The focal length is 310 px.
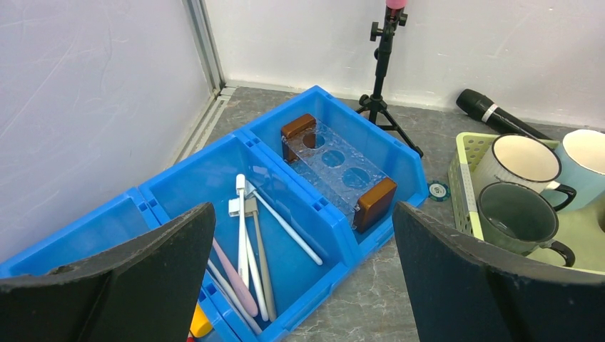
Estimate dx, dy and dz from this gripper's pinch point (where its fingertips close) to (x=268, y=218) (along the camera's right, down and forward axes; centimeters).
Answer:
(-5.7, 5.2, 32.2)

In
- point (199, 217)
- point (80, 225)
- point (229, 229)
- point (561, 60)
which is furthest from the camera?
point (561, 60)

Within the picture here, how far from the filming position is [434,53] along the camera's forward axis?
57.3 centimetres

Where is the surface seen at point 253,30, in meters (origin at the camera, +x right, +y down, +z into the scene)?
(-0.108, -0.285, 0.617)

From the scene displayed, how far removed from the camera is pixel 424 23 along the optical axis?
0.54m

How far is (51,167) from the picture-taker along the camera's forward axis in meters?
0.37

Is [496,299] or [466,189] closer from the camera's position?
[496,299]

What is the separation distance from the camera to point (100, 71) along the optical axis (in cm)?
41.6

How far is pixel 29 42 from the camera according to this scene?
1.063 feet

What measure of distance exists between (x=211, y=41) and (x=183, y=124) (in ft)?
0.60

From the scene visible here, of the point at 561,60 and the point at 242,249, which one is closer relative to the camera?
the point at 242,249

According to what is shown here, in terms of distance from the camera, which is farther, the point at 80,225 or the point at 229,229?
the point at 229,229

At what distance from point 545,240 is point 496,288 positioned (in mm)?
370

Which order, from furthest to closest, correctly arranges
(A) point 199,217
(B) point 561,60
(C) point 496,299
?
1. (B) point 561,60
2. (A) point 199,217
3. (C) point 496,299

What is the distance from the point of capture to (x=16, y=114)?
0.32m

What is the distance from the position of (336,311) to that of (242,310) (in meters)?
0.12

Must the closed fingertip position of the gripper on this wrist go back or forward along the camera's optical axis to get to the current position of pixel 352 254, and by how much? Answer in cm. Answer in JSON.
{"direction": "forward", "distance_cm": 21.8}

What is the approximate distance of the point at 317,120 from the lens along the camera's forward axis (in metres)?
0.51

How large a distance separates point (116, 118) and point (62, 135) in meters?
0.09

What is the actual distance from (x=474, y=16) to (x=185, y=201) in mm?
551

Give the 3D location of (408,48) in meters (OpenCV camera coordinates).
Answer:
(0.190, -0.234, 0.577)

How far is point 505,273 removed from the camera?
0.218 feet

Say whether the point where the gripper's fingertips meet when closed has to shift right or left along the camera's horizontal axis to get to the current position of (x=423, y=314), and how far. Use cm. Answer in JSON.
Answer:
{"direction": "right", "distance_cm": 4.4}

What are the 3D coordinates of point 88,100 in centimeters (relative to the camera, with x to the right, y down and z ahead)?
(-29.0, -9.6, 40.5)

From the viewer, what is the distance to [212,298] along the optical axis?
296mm

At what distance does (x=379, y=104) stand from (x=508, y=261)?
49.5 cm

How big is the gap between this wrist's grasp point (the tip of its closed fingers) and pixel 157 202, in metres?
0.28
